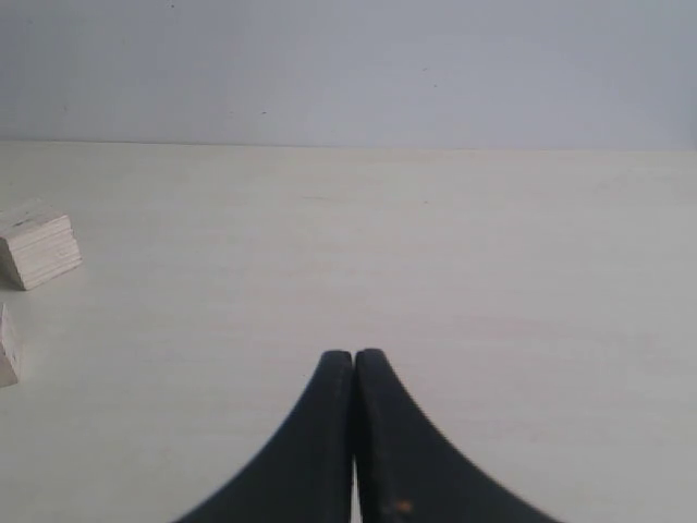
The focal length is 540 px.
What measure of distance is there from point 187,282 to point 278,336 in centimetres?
10.2

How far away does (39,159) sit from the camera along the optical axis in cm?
64.3

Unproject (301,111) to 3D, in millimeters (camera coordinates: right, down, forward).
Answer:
(-56, -157, 658)

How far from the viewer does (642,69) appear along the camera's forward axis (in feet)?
1.999

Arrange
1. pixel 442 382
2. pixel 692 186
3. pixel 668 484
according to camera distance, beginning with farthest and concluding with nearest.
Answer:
pixel 692 186 > pixel 442 382 > pixel 668 484

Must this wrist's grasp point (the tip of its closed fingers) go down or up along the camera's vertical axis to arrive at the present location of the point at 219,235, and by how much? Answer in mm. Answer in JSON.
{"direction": "up", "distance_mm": 37}

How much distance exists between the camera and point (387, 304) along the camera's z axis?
1.378 ft

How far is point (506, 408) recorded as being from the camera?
33.7 cm

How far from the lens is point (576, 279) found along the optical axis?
45.0 cm

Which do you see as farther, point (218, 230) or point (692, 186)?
point (692, 186)

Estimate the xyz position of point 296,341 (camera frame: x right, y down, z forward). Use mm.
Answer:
(-36, 73, 385)

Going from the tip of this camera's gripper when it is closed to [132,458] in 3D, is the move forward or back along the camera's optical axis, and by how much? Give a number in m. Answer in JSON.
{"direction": "forward", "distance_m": 0.186}

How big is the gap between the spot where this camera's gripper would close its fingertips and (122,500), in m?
0.229

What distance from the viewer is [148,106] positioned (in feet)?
2.179

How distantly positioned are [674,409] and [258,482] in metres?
0.355

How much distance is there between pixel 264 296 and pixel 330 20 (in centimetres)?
33.7

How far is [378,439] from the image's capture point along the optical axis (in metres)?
0.080

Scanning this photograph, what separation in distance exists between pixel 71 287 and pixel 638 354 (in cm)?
43.1

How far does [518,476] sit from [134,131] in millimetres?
594

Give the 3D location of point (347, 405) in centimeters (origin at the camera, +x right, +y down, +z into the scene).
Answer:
(0.0, 2.8, 9.1)

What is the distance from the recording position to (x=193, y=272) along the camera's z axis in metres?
0.453

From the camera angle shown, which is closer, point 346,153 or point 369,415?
point 369,415

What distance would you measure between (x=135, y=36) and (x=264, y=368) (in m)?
0.446

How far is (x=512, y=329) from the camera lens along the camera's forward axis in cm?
39.7

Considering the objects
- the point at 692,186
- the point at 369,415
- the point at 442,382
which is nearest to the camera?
the point at 369,415

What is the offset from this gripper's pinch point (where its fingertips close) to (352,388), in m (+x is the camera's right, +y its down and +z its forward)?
(-0.001, -0.007, -0.023)

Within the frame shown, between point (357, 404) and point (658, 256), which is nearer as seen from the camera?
point (357, 404)
